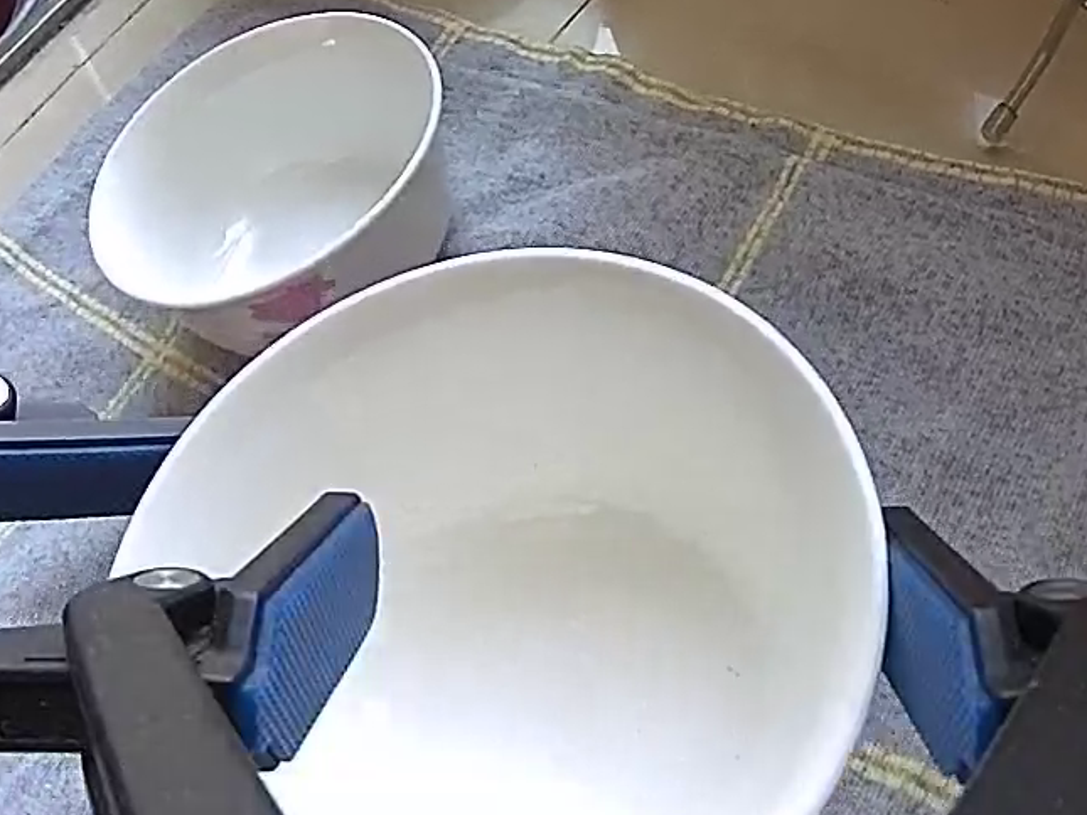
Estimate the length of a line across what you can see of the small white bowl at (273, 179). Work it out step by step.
True size ≈ 10.8 cm
Edges: (99, 272), (442, 90)
Apparent size = √((442 - 99)² + (272 - 90)²) = 388 px
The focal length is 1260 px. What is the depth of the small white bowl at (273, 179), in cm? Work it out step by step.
Distance from the camera = focal length × true size / apparent size = 1260 × 10.8 / 388 = 35.1 cm
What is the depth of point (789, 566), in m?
0.146
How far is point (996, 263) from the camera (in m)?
0.314
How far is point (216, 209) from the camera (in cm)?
38.0
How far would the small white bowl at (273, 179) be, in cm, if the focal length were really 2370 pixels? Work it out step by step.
Distance from the camera = focal length × true size / apparent size = 2370 × 10.8 / 388 = 66.0 cm
